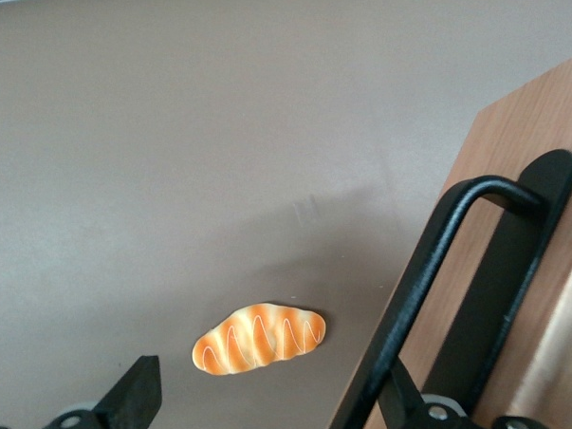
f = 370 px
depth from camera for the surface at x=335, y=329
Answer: 39.1cm
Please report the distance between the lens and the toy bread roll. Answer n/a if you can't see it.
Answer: 36.2cm
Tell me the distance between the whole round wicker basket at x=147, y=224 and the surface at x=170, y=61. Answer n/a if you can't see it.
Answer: n/a
